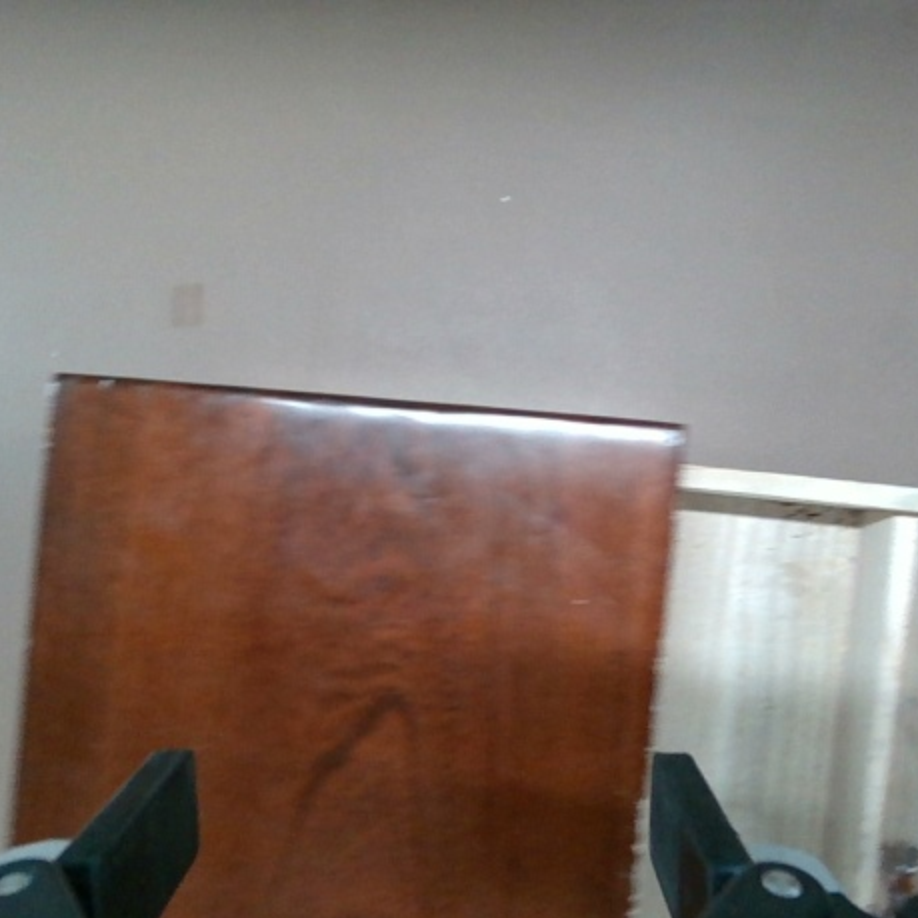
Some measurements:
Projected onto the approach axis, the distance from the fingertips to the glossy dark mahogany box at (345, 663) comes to 0.139 metres.
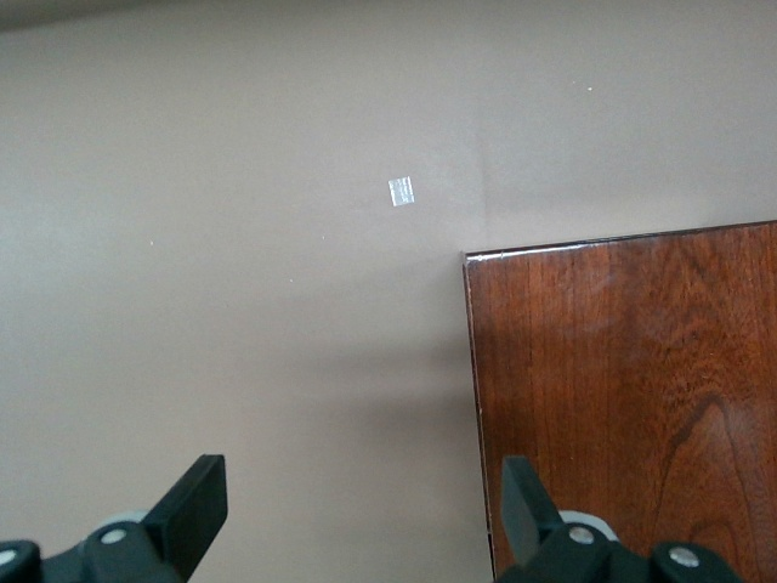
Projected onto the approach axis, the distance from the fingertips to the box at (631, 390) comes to 0.159 metres.
